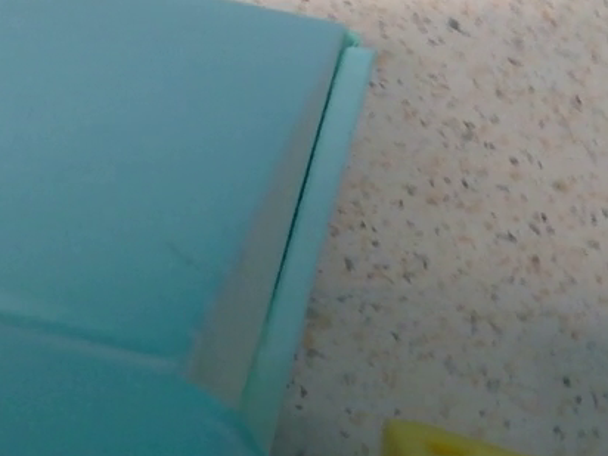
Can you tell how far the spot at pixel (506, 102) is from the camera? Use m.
About 0.167 meters from the camera.
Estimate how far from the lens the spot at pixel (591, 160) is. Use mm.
Approximately 161 millimeters.
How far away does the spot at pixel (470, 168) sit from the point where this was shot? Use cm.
About 15.8 centimeters from the camera.
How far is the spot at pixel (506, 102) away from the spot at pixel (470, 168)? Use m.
Estimated: 0.025 meters.
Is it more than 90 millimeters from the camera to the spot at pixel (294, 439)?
Yes
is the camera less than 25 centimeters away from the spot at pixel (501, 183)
Yes
